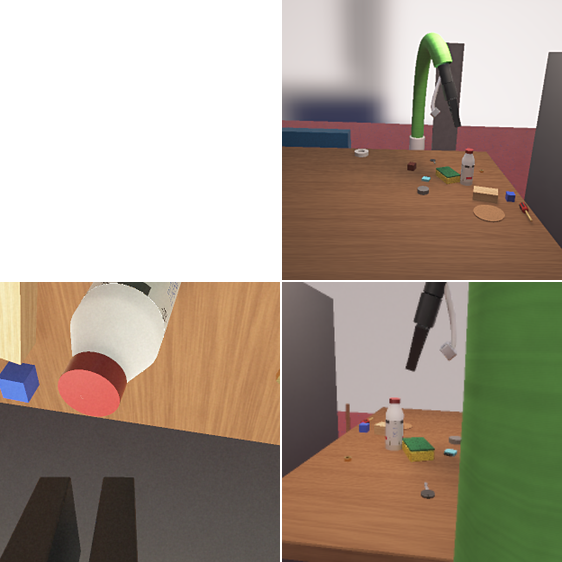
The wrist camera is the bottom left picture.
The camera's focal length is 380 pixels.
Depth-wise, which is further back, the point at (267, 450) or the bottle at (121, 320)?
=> The point at (267, 450)
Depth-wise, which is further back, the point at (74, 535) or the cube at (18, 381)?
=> The cube at (18, 381)
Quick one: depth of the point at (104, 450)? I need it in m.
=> 0.710 metres
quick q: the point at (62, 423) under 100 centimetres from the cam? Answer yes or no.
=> Yes
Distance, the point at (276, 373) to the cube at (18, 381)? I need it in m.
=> 0.234 metres
